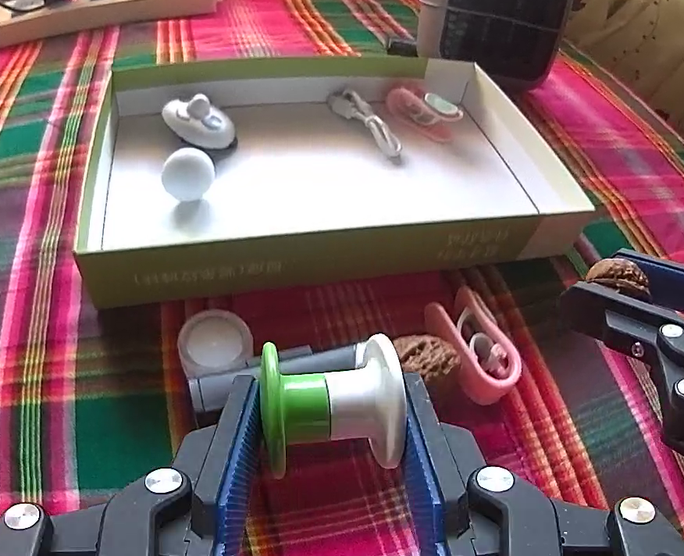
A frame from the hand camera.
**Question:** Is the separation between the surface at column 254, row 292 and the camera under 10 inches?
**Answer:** Yep

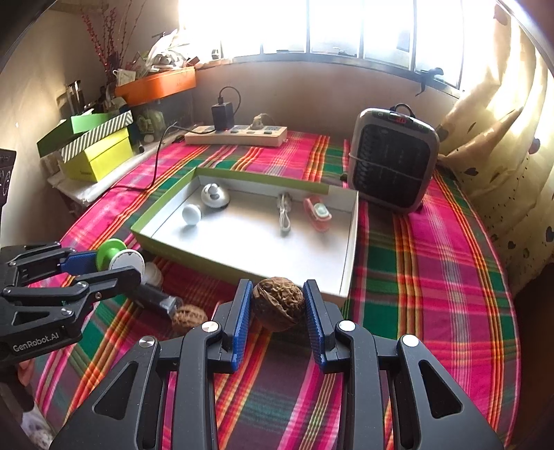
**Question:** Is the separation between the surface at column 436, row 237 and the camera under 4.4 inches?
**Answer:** Nope

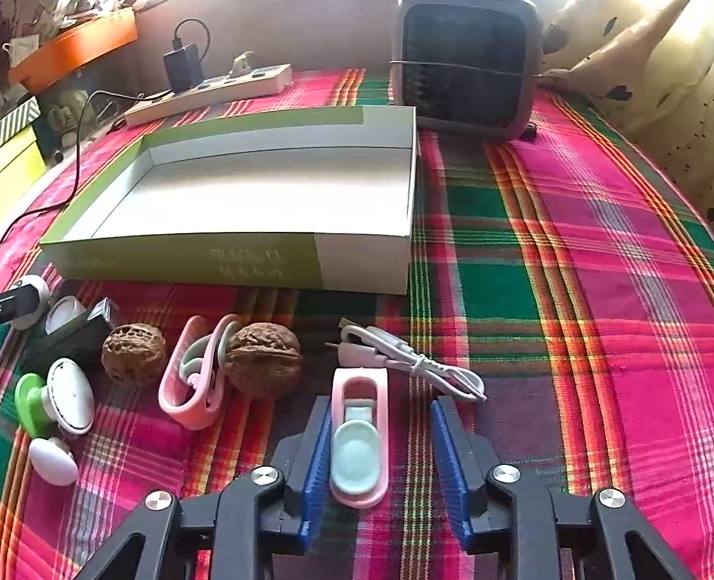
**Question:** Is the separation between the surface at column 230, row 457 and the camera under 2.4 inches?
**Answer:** Nope

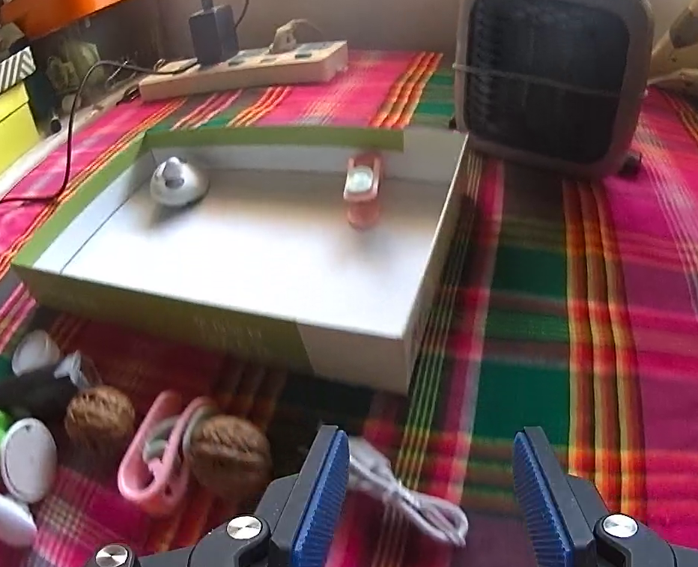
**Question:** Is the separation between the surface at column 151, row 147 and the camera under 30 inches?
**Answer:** Yep

